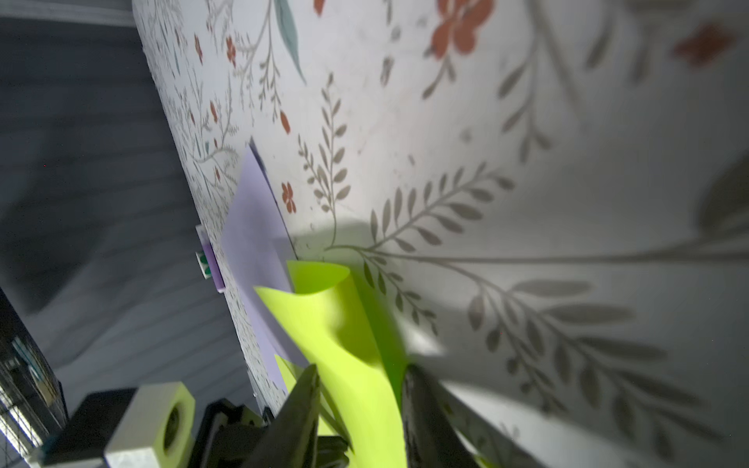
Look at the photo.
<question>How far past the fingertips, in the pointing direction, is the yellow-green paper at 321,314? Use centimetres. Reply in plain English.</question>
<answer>Moving straight along its axis, the tool tip reaches the level of the yellow-green paper at 321,314 after 2.1 cm.</answer>
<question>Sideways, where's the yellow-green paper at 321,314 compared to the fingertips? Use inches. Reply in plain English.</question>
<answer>Measured sideways from the fingers, the position of the yellow-green paper at 321,314 is 0.7 in to the left.</answer>
